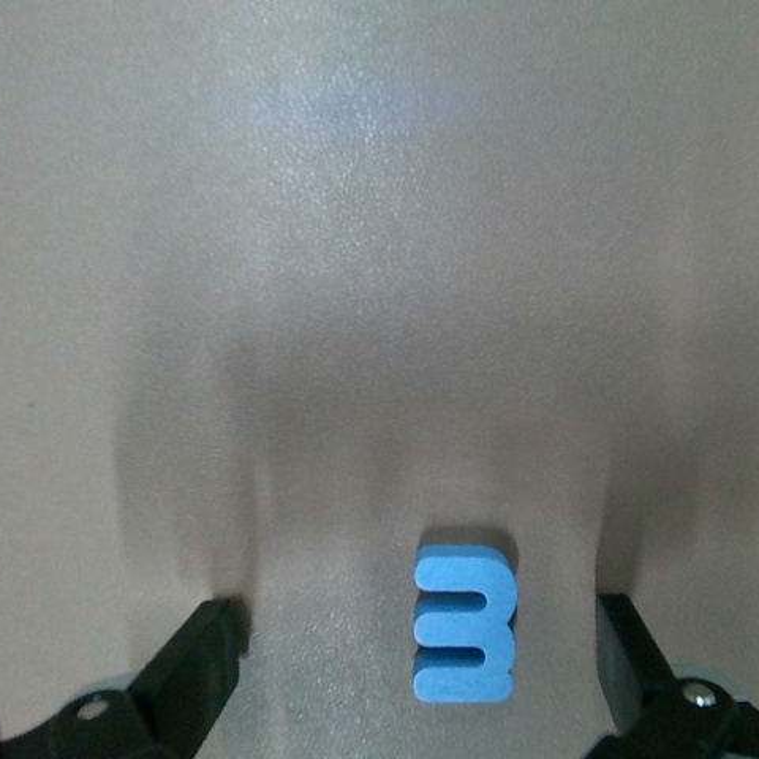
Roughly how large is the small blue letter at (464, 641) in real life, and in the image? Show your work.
True size ≈ 3.9 cm
Endpoints: (463, 703), (466, 546)
Size in the image = sqrt((466 - 463)^2 + (703 - 546)^2) = 157 px
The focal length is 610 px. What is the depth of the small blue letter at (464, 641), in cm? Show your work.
Depth = focal length * true size / size in the image = 610 * 3.9 / 157 = 15.2 cm
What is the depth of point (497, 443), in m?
0.148
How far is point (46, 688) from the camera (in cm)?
15.0
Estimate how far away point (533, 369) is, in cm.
14.6
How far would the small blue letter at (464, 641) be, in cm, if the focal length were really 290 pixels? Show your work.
Depth = focal length * true size / size in the image = 290 * 3.9 / 157 = 7.2 cm
